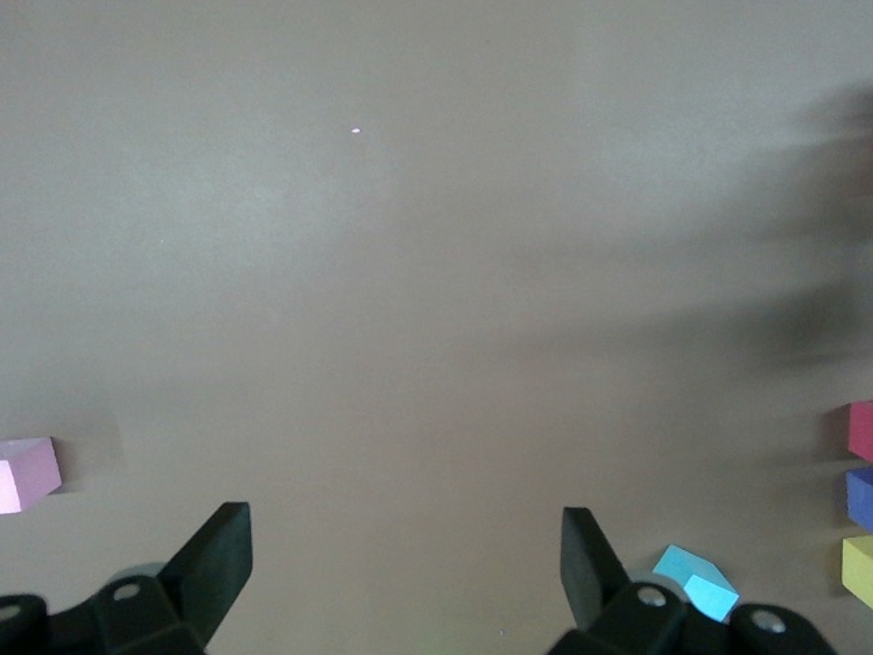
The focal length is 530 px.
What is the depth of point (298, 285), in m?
0.566
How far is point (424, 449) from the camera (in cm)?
60.7
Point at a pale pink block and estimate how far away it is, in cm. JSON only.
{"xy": [27, 474], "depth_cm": 56.4}
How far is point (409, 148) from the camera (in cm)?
53.8
